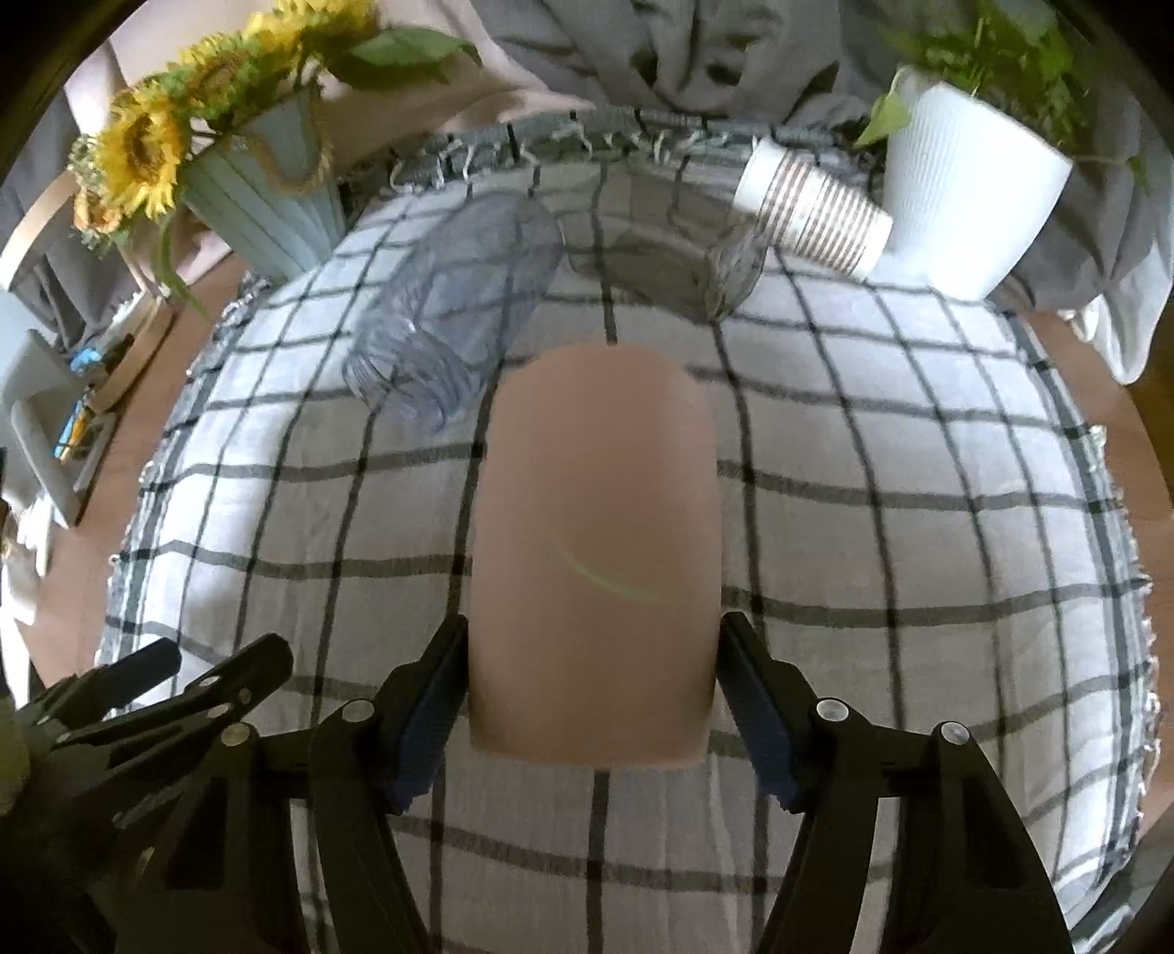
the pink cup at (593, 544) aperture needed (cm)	6
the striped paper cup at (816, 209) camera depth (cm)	20
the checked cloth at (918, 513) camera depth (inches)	6
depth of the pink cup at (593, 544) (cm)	10
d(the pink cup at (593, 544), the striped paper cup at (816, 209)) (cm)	25
